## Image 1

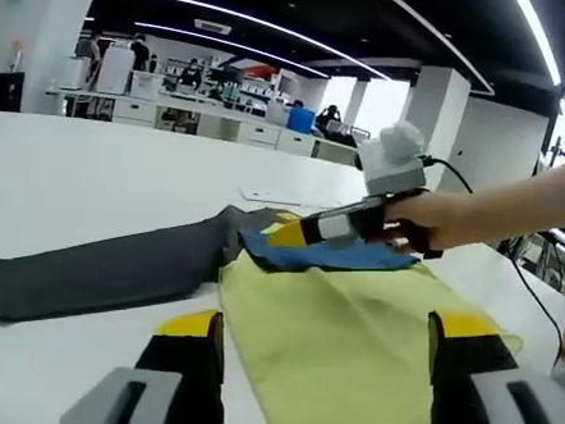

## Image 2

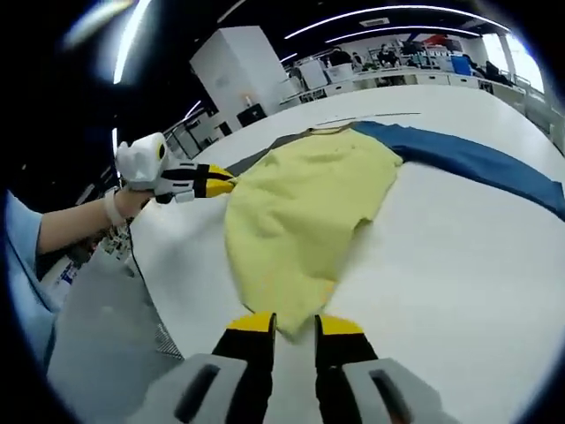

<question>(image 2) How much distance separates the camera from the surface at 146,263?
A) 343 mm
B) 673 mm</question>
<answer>A)</answer>
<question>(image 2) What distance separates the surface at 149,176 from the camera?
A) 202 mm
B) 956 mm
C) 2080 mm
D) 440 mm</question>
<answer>A)</answer>
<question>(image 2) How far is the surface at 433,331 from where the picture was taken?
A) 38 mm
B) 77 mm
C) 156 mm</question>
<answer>B)</answer>
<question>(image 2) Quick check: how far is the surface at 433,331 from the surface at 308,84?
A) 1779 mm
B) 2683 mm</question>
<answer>B)</answer>
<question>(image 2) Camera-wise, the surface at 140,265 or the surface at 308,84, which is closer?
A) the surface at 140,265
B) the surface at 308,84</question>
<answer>A)</answer>
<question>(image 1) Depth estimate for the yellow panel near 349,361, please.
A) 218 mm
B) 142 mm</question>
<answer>A)</answer>
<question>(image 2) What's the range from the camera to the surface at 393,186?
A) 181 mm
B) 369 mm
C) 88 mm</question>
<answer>A)</answer>
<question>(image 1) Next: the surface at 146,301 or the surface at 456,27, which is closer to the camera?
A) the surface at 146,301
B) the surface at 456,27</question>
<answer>A)</answer>
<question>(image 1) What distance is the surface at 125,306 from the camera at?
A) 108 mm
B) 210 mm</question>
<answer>B)</answer>
